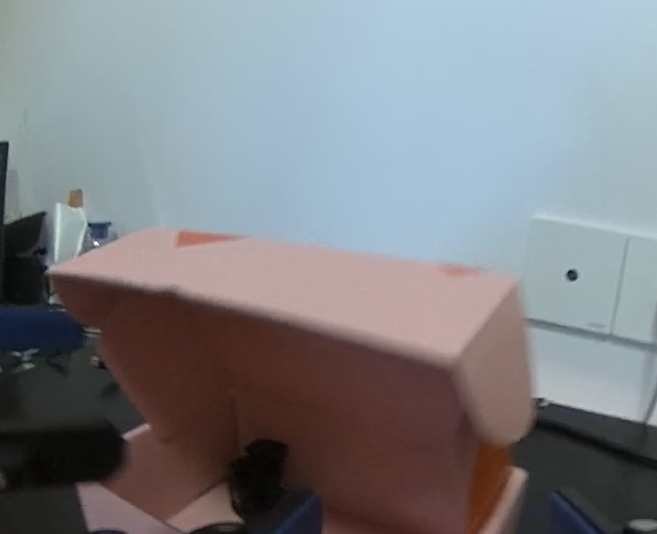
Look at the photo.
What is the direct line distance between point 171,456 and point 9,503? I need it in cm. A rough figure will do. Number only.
12
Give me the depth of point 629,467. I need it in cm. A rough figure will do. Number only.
33
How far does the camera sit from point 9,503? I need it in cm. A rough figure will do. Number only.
27
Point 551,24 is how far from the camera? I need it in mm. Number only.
432
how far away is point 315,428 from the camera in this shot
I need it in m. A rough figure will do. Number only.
0.27
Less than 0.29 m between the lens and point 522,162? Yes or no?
No.
